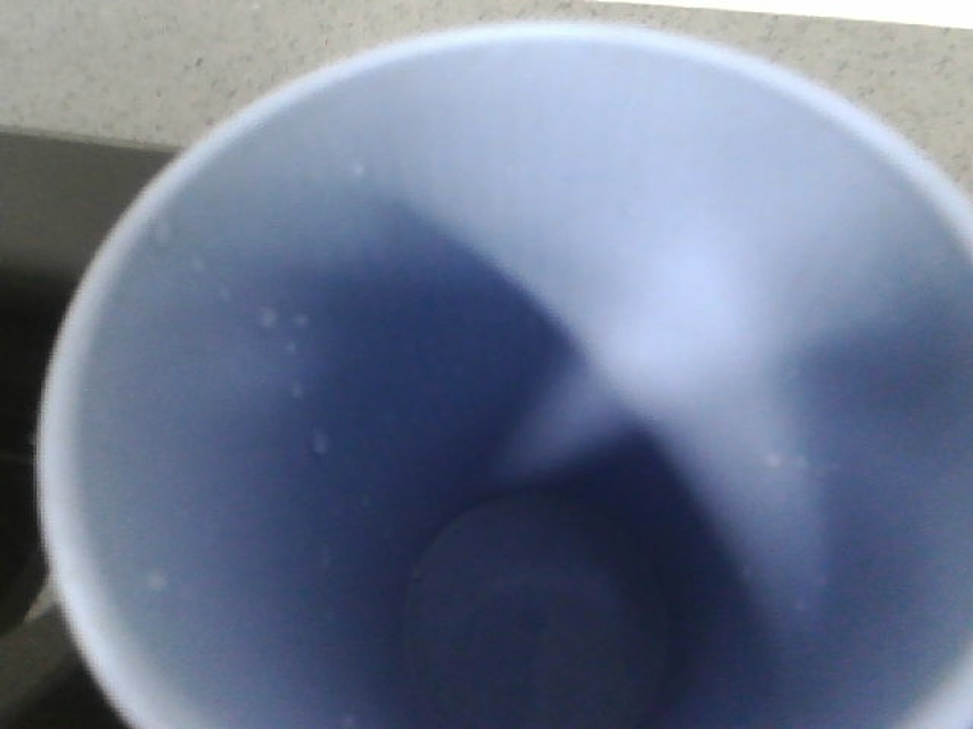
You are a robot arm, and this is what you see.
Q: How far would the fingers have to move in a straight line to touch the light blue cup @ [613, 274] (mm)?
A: Something like 47 mm.
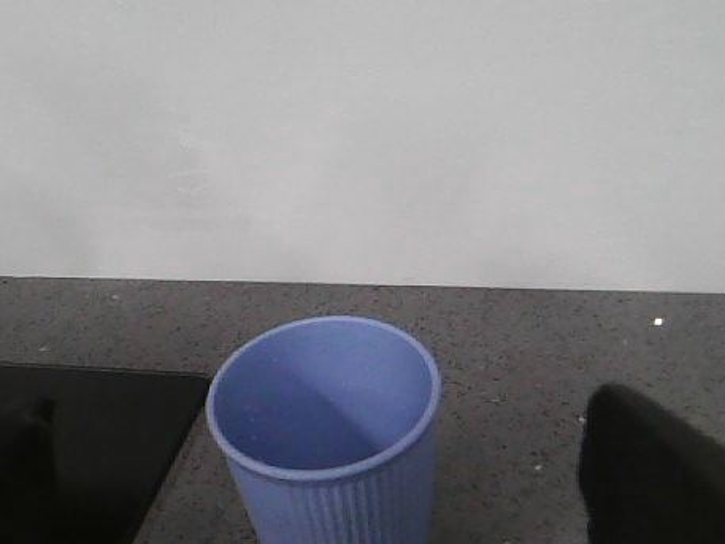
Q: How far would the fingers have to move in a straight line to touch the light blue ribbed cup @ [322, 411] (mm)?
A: Something like 208 mm.
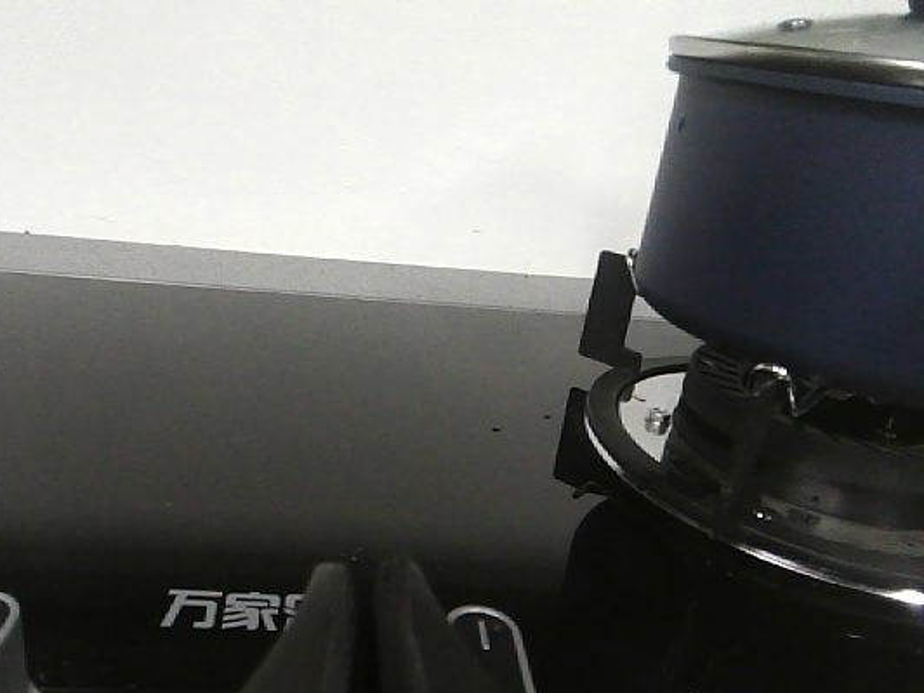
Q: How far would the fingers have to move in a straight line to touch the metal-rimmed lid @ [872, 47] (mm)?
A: Something like 218 mm.
